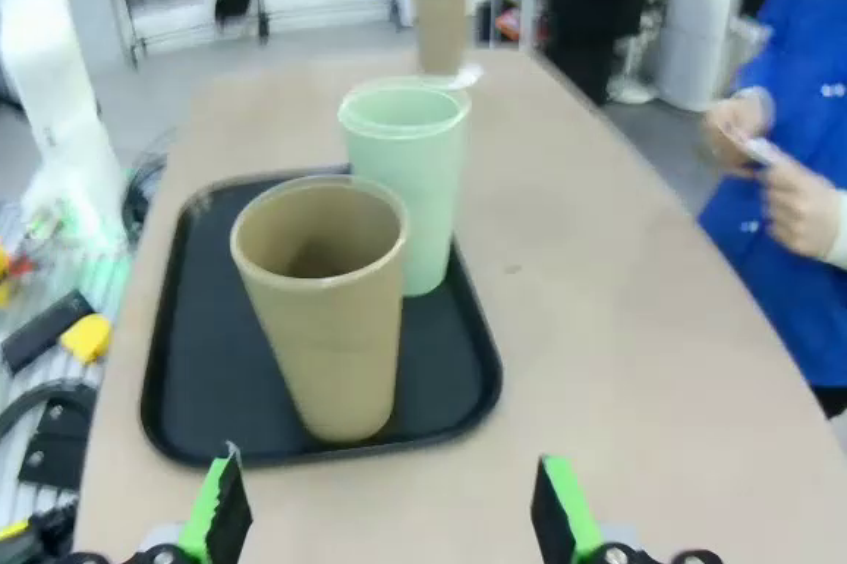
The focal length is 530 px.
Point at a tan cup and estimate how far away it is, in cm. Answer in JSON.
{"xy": [317, 243], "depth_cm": 29.8}
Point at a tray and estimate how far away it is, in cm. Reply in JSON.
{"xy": [213, 383], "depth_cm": 38.5}
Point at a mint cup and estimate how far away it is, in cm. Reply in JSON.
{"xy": [399, 107], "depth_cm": 37.7}
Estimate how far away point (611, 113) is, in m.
2.512
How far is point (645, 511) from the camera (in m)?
0.306
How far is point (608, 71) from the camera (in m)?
2.039
